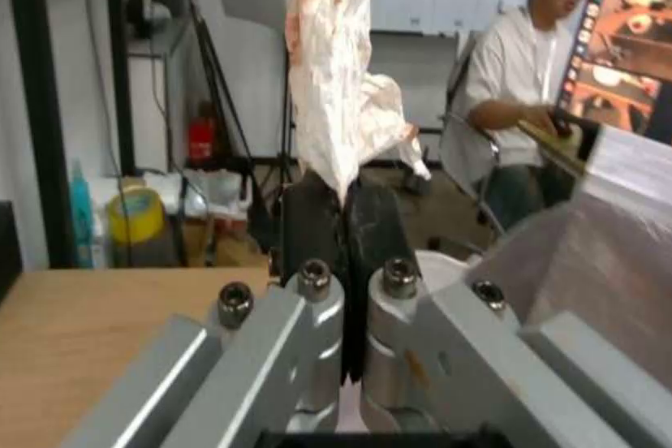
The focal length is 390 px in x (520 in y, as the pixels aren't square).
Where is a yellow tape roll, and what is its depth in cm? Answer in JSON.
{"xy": [141, 200], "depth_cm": 96.3}
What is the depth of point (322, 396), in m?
0.095
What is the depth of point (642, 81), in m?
0.994
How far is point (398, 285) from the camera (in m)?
0.092
